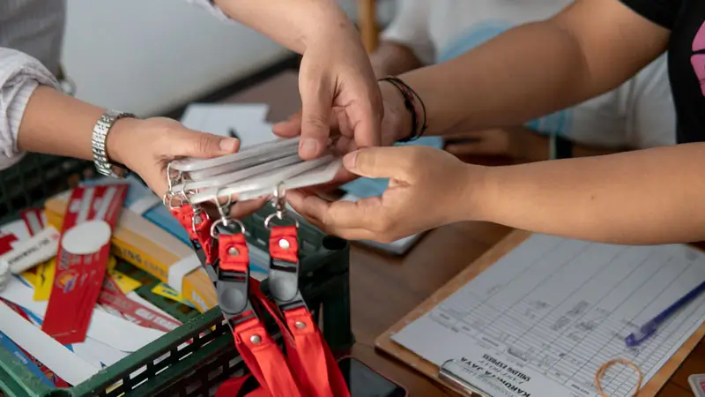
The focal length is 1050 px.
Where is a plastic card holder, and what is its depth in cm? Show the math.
Pixel: (260, 181)
Opposite edges: (191, 202), (334, 158)
Apparent size = sqrt((334 - 191)**2 + (202 - 158)**2) = 150 px
Actual size ~ 10.7 cm
Distance from the camera = focal length * actual size / apparent size = 1050 * 10.7 / 150 = 74.9 cm
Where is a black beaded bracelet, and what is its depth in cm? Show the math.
Pixel: (409, 107)
Opposite edges: (398, 78), (420, 136)
Apparent size = sqrt((420 - 398)**2 + (136 - 78)**2) = 62 px
Actual size ~ 5.6 cm
Distance from the camera = focal length * actual size / apparent size = 1050 * 5.6 / 62 = 94.8 cm
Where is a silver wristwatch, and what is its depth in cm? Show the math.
Pixel: (101, 144)
Opposite edges: (106, 176), (107, 110)
Apparent size = sqrt((107 - 106)**2 + (176 - 110)**2) = 66 px
Actual size ~ 5.3 cm
Distance from the camera = focal length * actual size / apparent size = 1050 * 5.3 / 66 = 84.3 cm
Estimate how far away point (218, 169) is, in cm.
76.8
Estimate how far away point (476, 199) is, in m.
0.791
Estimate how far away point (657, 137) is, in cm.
111.1
